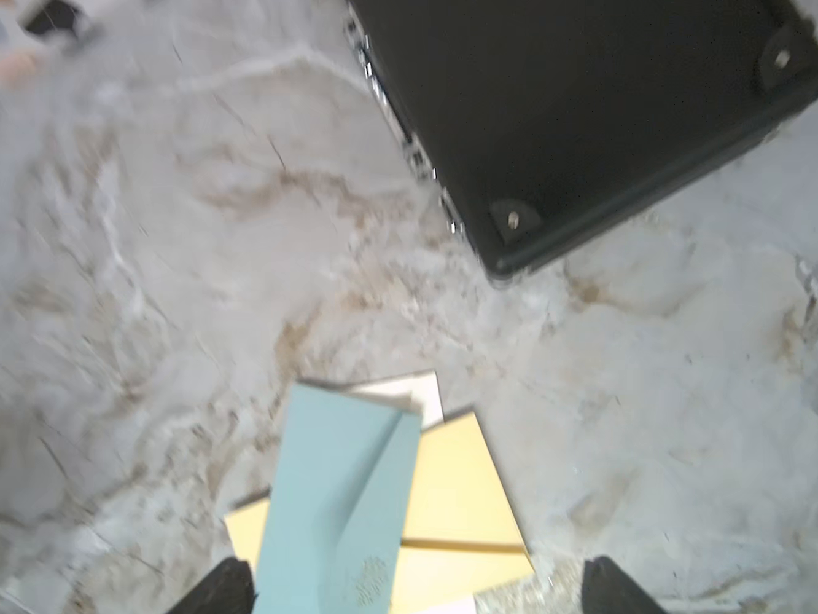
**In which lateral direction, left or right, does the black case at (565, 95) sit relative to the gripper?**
right

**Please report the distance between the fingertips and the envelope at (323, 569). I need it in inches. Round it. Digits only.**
10

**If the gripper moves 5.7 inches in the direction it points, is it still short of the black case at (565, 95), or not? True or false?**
true

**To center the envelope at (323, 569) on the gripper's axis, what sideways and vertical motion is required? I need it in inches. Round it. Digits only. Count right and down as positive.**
[-3, 8]

